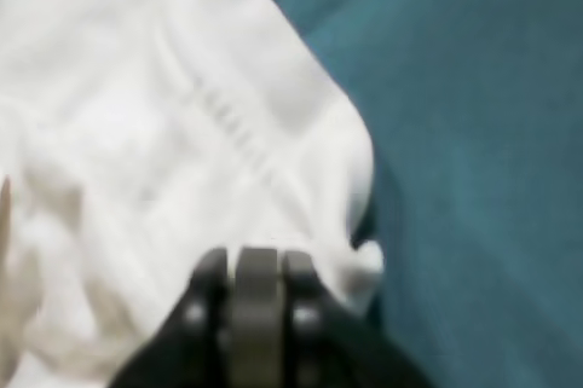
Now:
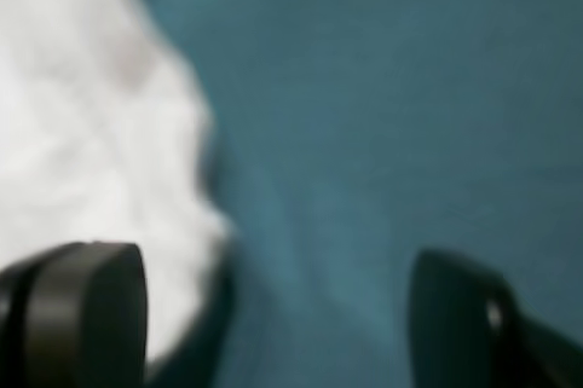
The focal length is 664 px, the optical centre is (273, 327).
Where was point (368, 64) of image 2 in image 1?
[541, 103]
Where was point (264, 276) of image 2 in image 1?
[427, 340]
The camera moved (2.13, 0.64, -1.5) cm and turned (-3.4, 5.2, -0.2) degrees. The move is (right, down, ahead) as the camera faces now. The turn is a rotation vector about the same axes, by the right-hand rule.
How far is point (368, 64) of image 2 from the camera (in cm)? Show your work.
Same point in image 1: (541, 103)
Lens distortion: small
Corrected for the turn = (541, 103) rotated by (3.4, -5.2, 0.2) degrees = (479, 67)
Parallax in x = 479 − 368 = 111 px
Pixels from centre = 479 − 273 = 206 px
Depth = (focal length × move right − pixels from centre × move ahead) / parallax = (664 × 2.13 − 206 × (-1.5)) / 111 = (1414.32 − (-309)) / 111 = 1723.32 / 111 = 15.5 cm
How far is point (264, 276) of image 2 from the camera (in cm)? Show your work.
Same point in image 1: (427, 340)
Lens distortion: small
Corrected for the turn = (427, 340) rotated by (3.4, -5.2, 0.2) degrees = (365, 301)
Parallax in x = 365 − 264 = 101 px
Pixels from centre = 365 − 273 = 92 px
Depth = (focal length × move right − pixels from centre × move ahead) / parallax = (664 × 2.13 − 92 × (-1.5)) / 101 = (1414.32 − (-138)) / 101 = 1552.32 / 101 = 15.4 cm
